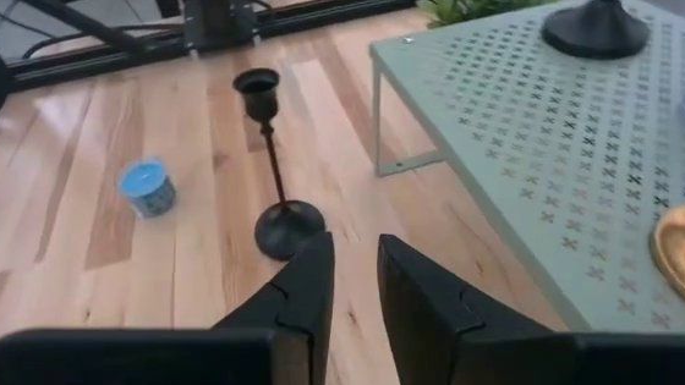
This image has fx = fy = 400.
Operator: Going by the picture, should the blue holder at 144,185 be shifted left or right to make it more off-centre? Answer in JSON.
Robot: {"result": "left"}
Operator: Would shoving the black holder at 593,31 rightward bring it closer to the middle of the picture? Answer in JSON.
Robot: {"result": "no"}
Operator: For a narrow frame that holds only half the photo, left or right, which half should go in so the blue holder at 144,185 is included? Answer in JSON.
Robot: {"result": "left"}
